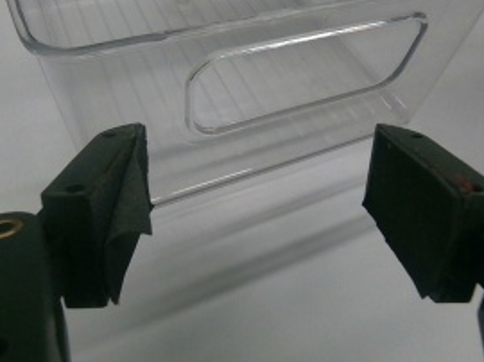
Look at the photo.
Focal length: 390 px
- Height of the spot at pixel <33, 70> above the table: 0.0 cm.
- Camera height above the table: 14.0 cm.
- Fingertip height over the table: 5.4 cm.
